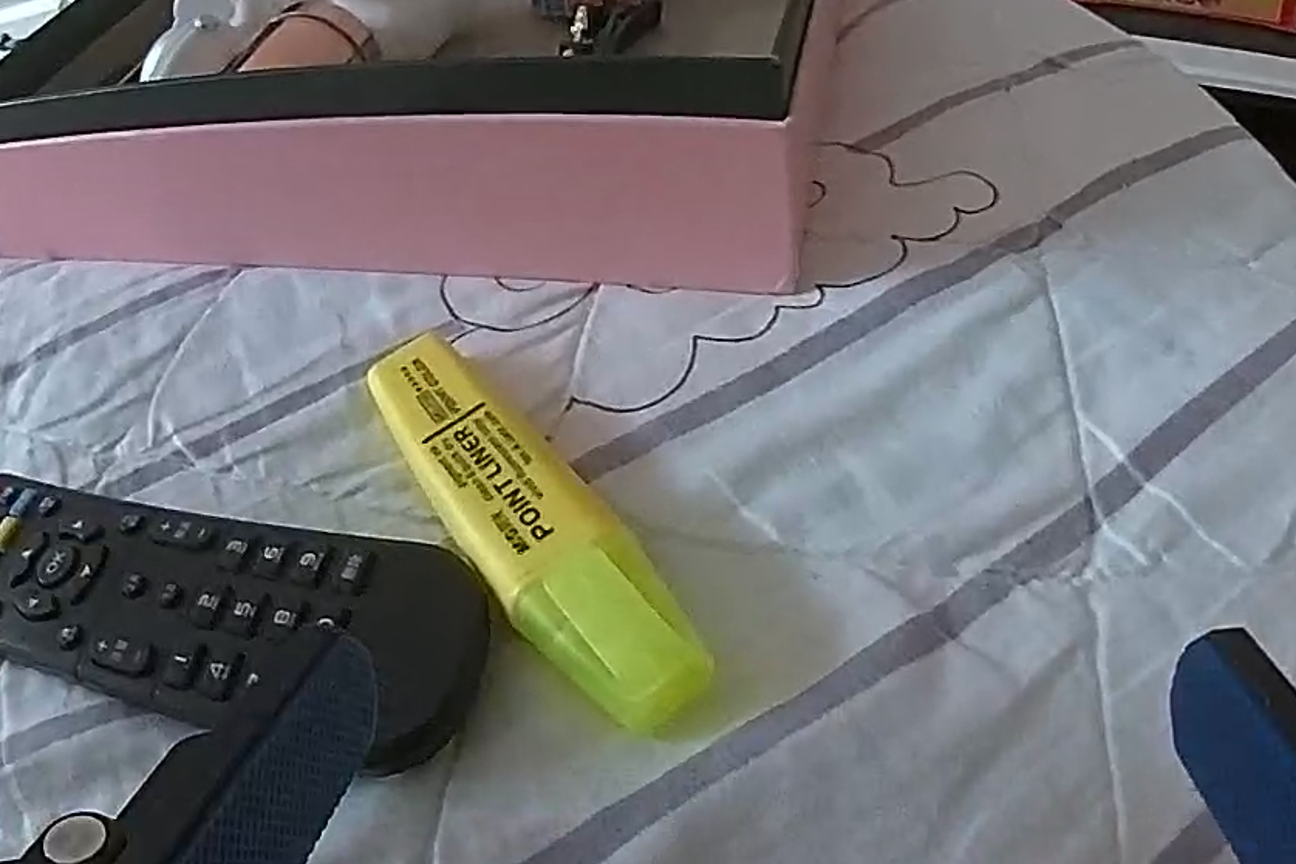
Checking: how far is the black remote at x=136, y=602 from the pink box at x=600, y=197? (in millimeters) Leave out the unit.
132
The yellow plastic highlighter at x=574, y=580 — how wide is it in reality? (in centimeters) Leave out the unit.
2.4
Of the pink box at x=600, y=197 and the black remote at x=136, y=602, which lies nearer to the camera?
black remote
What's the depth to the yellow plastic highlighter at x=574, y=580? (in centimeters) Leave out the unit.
15.0
